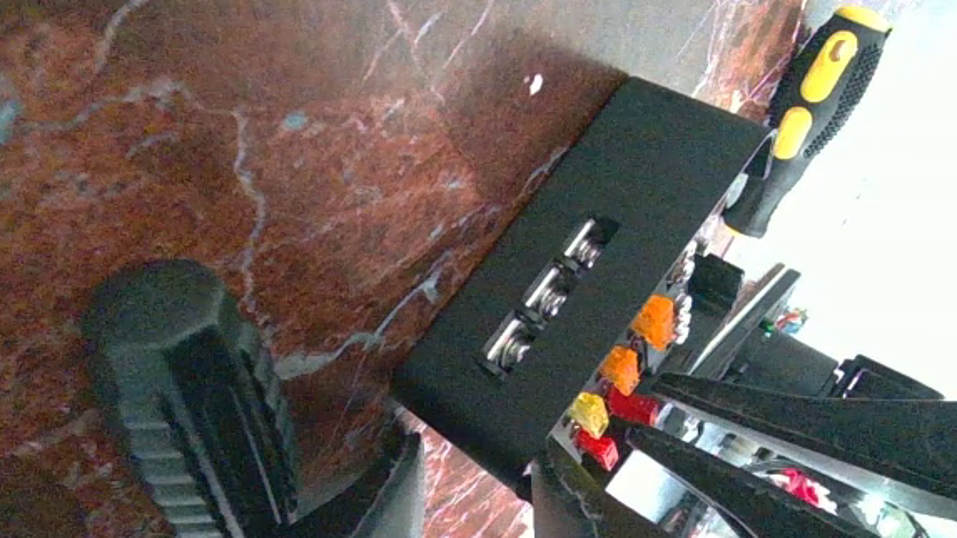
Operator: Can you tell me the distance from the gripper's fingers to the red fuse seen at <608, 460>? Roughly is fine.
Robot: 4 cm.
